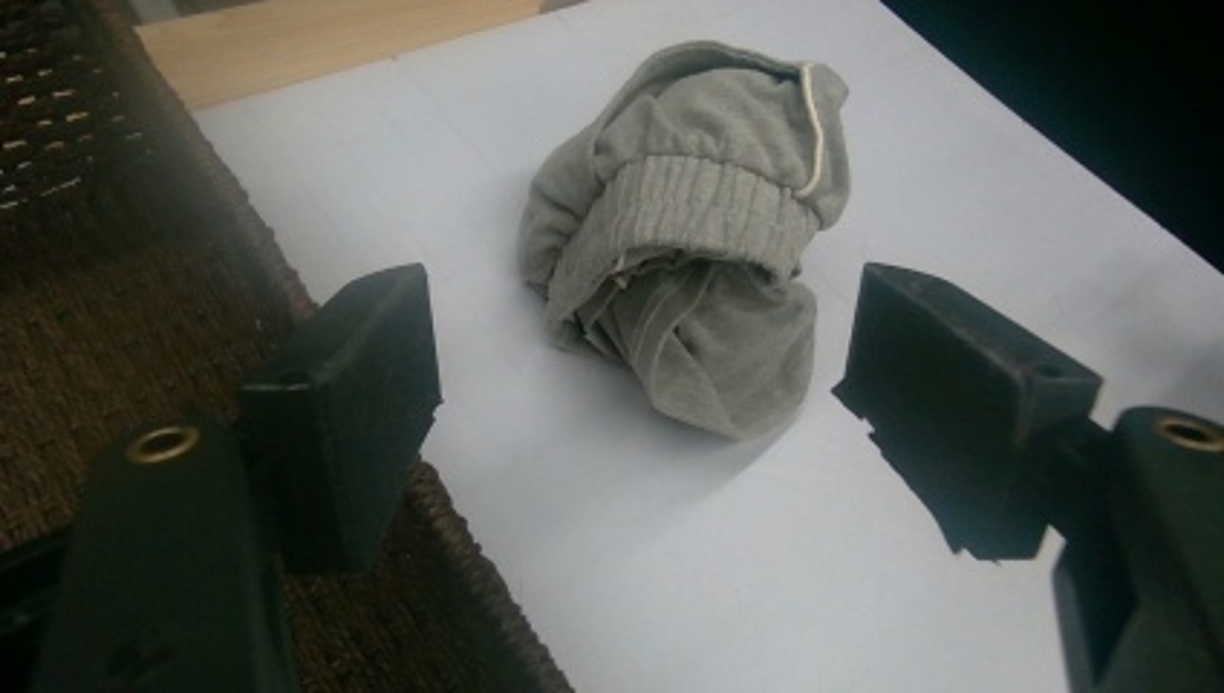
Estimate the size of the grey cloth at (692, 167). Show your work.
Physical size ≈ 15.0 cm
Endpoints: (647, 392), (718, 45)
Size in pixels = √((718 − 647)² + (392 − 45)²) = 354 px
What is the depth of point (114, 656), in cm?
4.8
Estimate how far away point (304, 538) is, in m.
0.077
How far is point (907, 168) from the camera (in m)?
0.429
